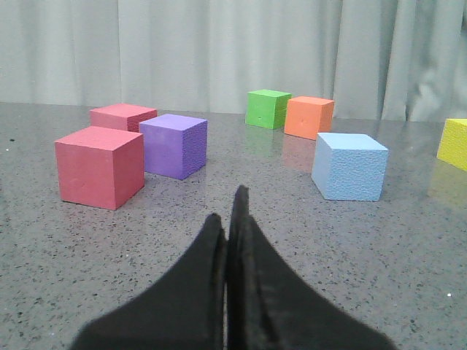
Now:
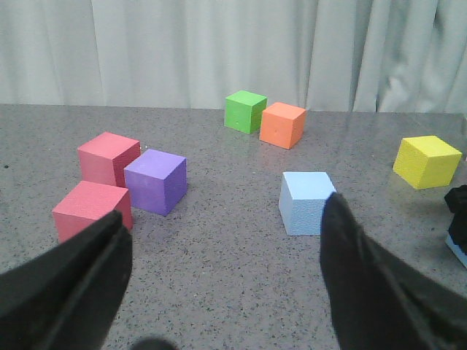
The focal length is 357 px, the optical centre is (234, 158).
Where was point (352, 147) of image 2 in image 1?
[386, 141]
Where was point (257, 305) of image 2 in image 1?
[296, 253]
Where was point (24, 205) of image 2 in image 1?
[25, 166]
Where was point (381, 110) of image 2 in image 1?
[411, 119]
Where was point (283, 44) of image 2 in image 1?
[307, 46]
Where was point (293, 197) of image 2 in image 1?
[333, 148]
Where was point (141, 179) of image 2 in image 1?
[157, 133]
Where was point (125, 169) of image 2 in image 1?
[140, 123]
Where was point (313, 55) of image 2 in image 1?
[338, 56]
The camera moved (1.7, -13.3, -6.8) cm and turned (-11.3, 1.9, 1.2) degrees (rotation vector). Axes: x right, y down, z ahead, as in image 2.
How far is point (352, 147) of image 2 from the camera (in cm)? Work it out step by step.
Match in image 1: (386, 141)
Lens distortion: small
With the camera's turn undone = (386, 141) rotated by (11.3, -1.9, -1.2) degrees = (375, 66)
Disparity in y = 66 - 147 = -81 px
Pixels from centre = 66 - 158 = -92 px
Depth = (focal length * move down - pixels from centre * move ahead) / disparity = (357 * (-13.3) - (-92) * (-6.8)) / (-81) = (-4748.1 - 625.6) / (-81) = -5373.7 / (-81) = 66.3 cm
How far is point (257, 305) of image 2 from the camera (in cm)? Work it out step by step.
Match in image 1: (296, 253)
Lens distortion: small
With the camera's turn undone = (296, 253) rotated by (11.3, -1.9, -1.2) degrees = (283, 179)
Disparity in y = 179 - 305 = -126 px
Pixels from centre = 179 - 158 = 21 px
Depth = (focal length * move down - pixels from centre * move ahead) / disparity = (357 * (-13.3) - 21 * (-6.8)) / (-126) = (-4748.1 - (-142.8)) / (-126) = -4605.3 / (-126) = 36.6 cm
